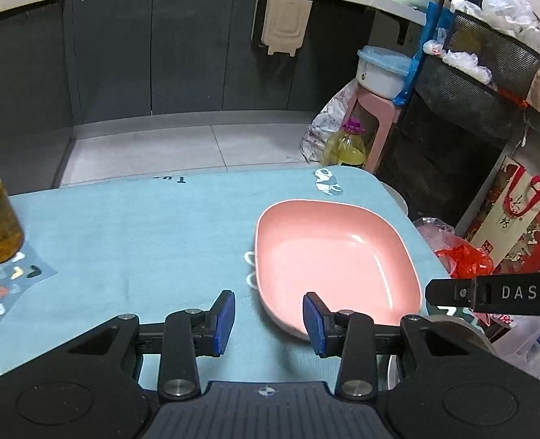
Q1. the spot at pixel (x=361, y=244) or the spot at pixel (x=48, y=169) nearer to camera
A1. The spot at pixel (x=361, y=244)

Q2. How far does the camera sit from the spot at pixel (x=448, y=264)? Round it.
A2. About 76 cm

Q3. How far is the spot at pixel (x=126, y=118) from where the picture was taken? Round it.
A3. About 126 cm

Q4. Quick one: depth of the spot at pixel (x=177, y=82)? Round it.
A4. About 123 cm

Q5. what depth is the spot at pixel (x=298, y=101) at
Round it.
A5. About 150 cm

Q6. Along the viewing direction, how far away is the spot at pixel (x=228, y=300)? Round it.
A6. About 13 cm

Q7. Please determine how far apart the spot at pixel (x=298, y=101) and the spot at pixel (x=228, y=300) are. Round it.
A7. About 152 cm

